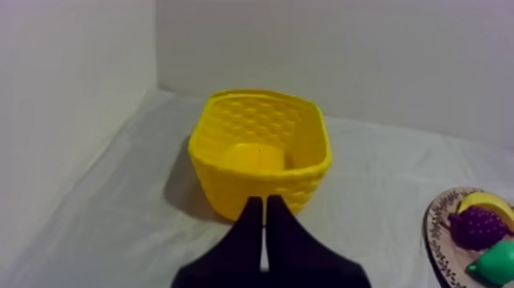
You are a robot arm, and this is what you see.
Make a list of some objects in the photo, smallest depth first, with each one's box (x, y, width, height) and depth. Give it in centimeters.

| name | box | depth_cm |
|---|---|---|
| patterned plate | [424, 187, 60, 101] | 36.2 |
| purple toy grapes | [449, 206, 60, 44] | 37.2 |
| yellow toy banana | [457, 192, 57, 39] | 43.4 |
| yellow plastic basket | [189, 90, 142, 130] | 57.8 |

